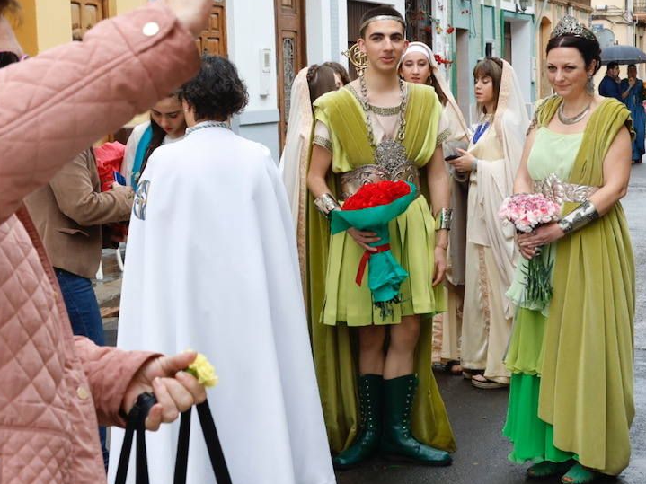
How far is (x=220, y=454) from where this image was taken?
7.81 ft

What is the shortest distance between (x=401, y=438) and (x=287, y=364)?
3.50 feet

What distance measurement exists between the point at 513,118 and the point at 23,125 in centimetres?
595

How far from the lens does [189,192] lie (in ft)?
14.8

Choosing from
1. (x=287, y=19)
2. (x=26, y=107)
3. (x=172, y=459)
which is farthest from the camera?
(x=287, y=19)

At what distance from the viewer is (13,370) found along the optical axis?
1.88 m

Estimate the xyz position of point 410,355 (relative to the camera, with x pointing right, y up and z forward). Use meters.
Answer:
(0.42, -0.55, 5.55)

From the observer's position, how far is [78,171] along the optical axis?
4904mm

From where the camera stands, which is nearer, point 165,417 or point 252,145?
point 165,417

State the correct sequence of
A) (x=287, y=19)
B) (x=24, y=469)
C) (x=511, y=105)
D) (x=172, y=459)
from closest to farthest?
(x=24, y=469) < (x=172, y=459) < (x=511, y=105) < (x=287, y=19)

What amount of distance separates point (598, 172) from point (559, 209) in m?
0.24

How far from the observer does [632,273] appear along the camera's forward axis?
5.23 m

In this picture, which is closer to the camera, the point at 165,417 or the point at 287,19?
the point at 165,417

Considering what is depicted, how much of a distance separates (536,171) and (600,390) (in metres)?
1.03

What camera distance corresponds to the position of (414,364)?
5.63 meters

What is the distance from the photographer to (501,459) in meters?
5.64

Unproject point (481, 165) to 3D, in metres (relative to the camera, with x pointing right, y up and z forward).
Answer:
(1.00, 0.48, 7.23)

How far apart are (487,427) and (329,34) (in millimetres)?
12463

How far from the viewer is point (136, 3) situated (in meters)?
13.0

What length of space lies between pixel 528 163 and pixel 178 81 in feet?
12.6

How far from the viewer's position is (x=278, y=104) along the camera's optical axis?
54.8 feet

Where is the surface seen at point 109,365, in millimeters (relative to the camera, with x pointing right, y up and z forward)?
(-421, -245, 2282)
